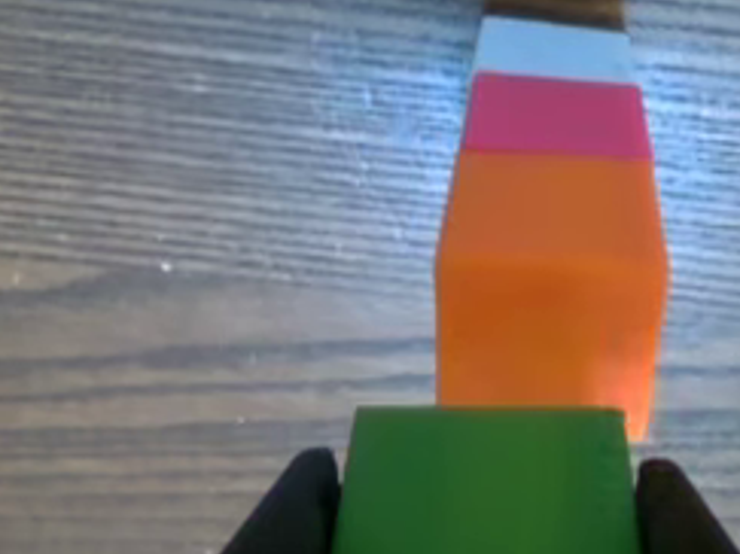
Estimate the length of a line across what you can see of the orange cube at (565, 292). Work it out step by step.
Physical span ≈ 2.6 cm
Opposite edges: (437, 282), (665, 301)
Apparent span = √((665 − 437)² + (301 − 282)²) = 229 px
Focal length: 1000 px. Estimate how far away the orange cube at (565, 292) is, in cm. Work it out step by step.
Distance = focal length × physical span ÷ apparent span = 1000 × 2.6 ÷ 229 = 11.4 cm
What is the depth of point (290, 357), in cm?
21.3
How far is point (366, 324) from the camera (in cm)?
20.8
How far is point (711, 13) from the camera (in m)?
0.17
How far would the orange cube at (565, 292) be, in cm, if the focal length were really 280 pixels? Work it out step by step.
Distance = focal length × physical span ÷ apparent span = 280 × 2.6 ÷ 229 = 3.2 cm
